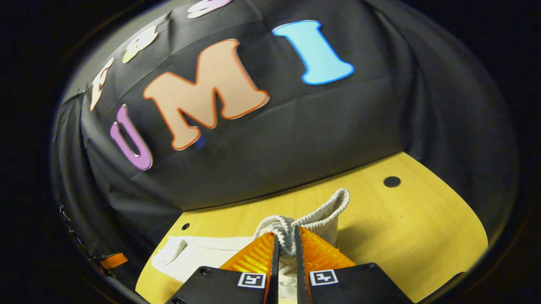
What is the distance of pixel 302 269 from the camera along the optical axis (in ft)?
0.218

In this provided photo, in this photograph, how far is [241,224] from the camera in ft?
1.626

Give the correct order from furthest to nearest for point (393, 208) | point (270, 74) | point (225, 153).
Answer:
1. point (225, 153)
2. point (270, 74)
3. point (393, 208)

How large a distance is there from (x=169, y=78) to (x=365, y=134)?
684 millimetres

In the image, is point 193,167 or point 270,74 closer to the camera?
point 270,74

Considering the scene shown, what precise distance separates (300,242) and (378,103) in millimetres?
489

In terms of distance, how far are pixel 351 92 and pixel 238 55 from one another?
34.6 centimetres

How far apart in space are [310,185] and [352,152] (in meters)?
0.204

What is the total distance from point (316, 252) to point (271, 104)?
1.357 ft

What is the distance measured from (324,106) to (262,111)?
0.582ft

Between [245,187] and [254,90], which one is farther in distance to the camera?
[245,187]

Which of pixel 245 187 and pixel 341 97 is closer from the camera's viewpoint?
pixel 341 97

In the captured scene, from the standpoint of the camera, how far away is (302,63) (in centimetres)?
36.2

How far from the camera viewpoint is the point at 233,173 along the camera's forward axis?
54.3 centimetres

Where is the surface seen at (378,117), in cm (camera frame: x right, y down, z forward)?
(33.5, -13.3, 40.2)

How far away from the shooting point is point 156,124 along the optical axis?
0.468 meters

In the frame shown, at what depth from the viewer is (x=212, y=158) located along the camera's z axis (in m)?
0.521

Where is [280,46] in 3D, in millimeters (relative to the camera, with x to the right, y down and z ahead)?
(17, -336, 343)

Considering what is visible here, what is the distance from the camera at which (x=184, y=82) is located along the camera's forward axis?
402 mm

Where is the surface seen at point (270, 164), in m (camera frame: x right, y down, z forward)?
(0.001, 0.047, 0.514)

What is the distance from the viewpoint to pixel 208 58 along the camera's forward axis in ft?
1.205

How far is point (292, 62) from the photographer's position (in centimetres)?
36.4

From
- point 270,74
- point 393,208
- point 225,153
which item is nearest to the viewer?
point 393,208
